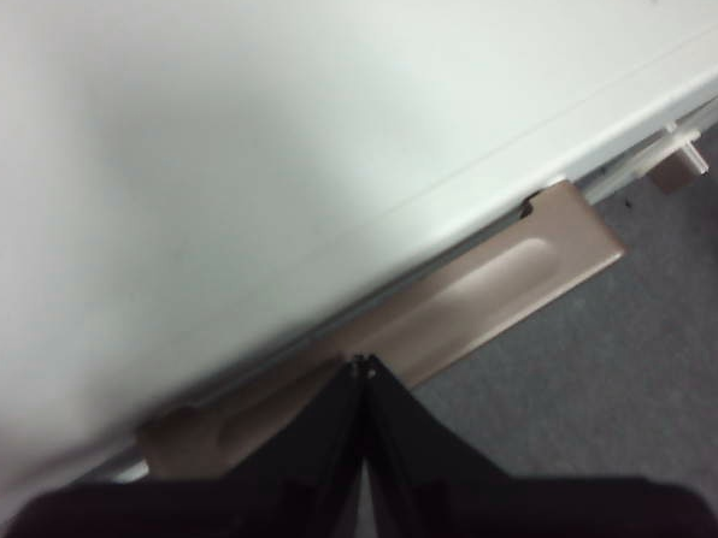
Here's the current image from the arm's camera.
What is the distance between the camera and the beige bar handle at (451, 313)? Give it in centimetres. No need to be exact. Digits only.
14
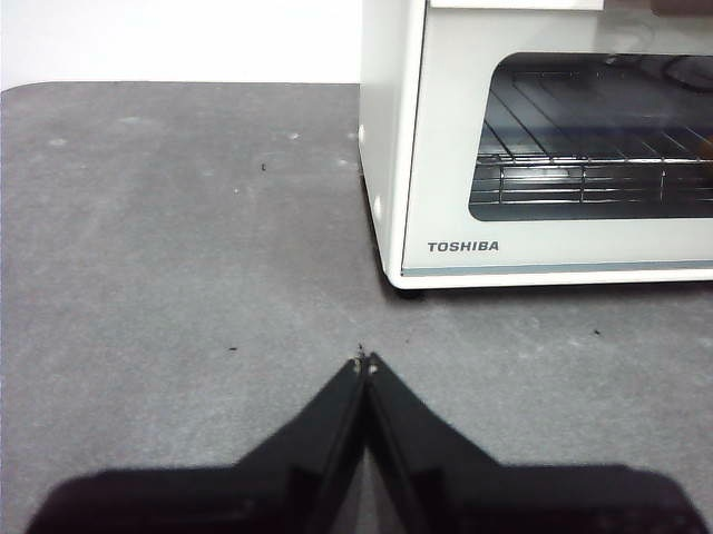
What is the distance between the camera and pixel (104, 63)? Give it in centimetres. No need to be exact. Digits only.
67
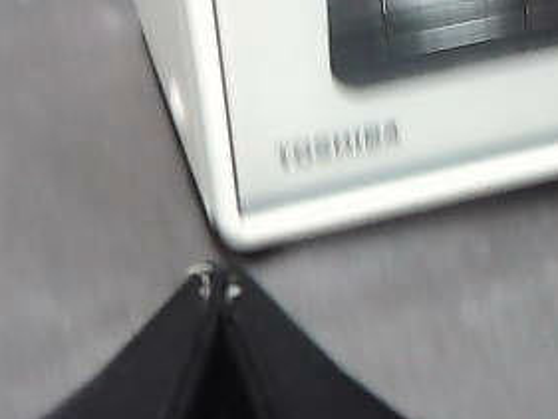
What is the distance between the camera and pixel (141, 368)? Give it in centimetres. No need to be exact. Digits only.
10
